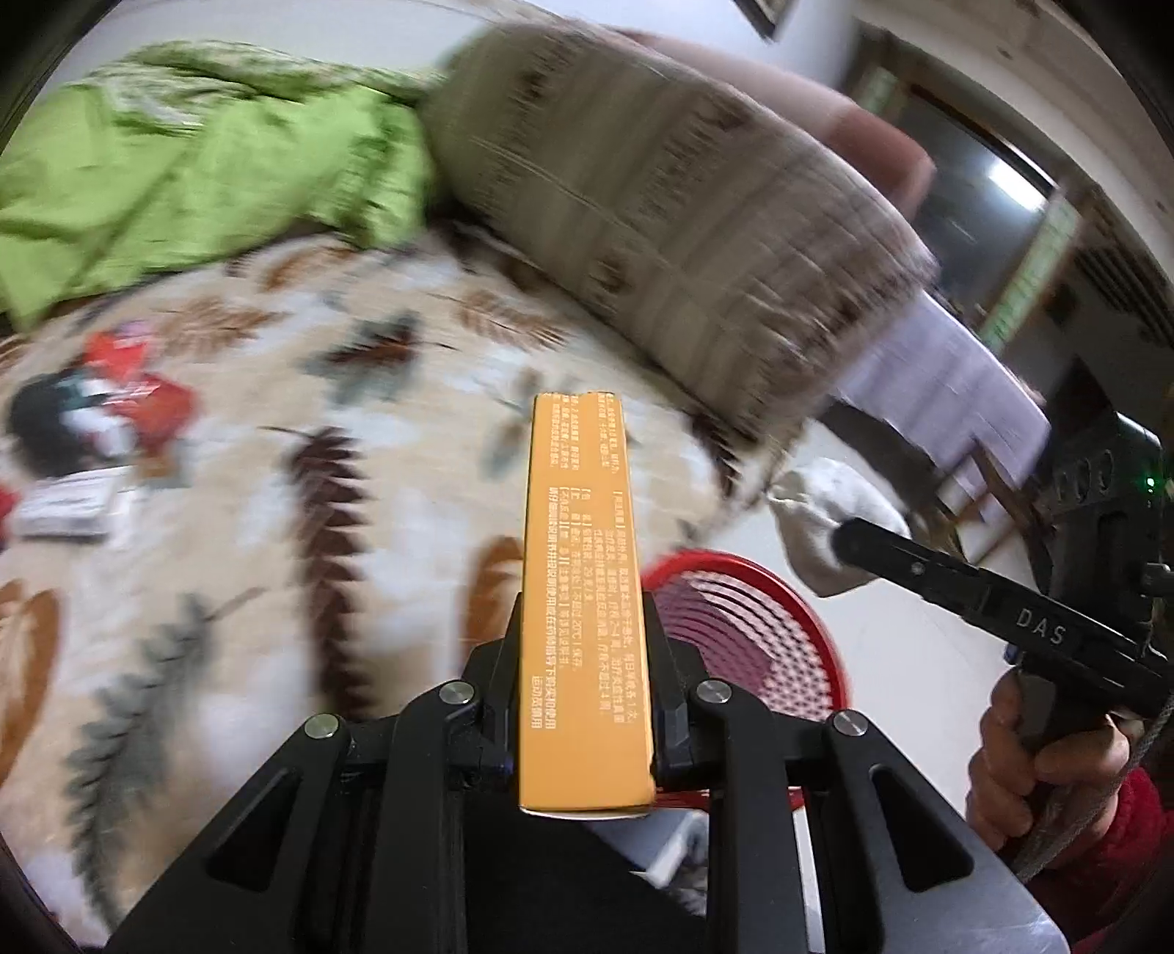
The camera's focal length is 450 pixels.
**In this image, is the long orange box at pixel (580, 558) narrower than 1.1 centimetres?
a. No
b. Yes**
a.

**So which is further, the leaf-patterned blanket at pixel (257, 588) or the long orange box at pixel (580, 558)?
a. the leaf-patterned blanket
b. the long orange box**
a.

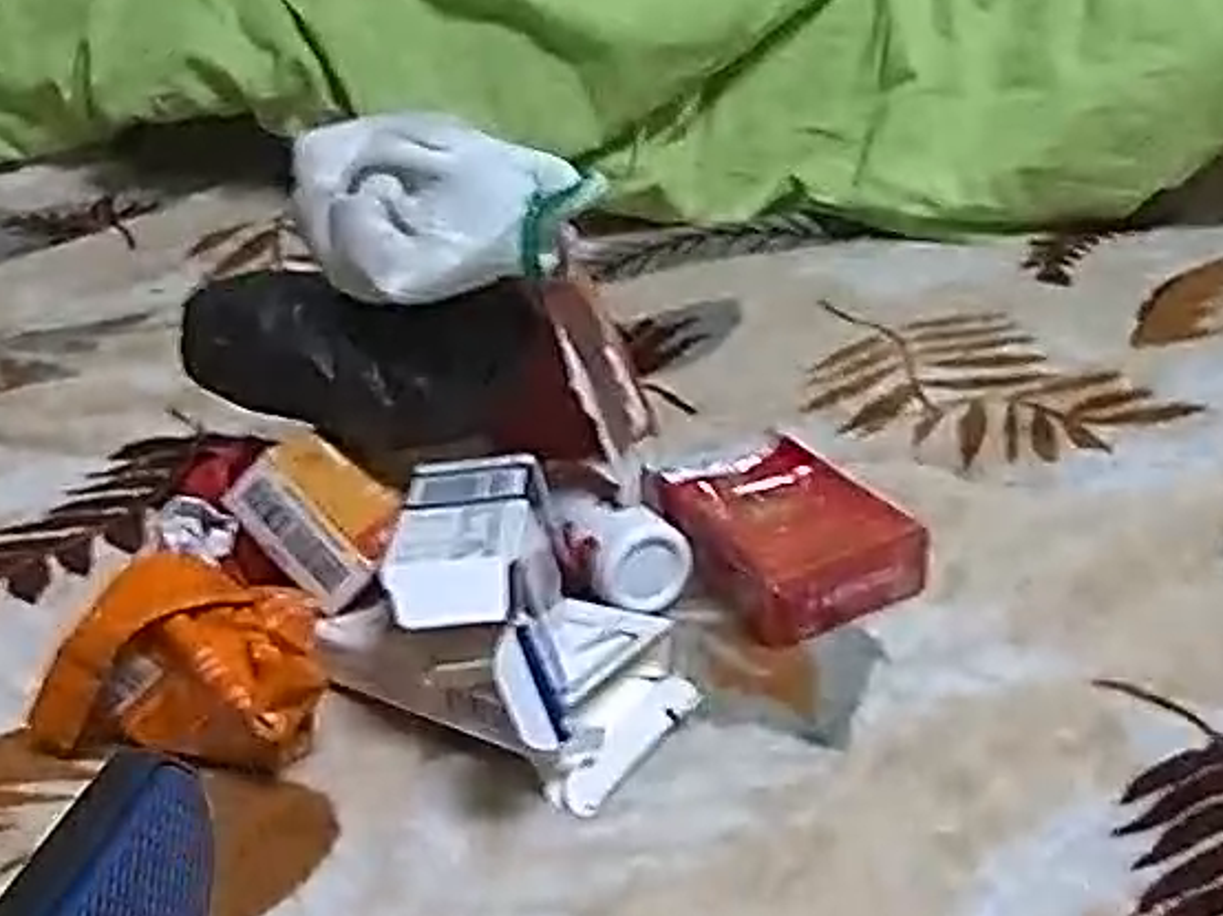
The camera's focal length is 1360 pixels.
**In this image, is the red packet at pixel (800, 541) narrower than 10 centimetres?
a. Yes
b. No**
a.

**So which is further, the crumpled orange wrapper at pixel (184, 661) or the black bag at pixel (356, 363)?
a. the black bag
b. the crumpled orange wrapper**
a.

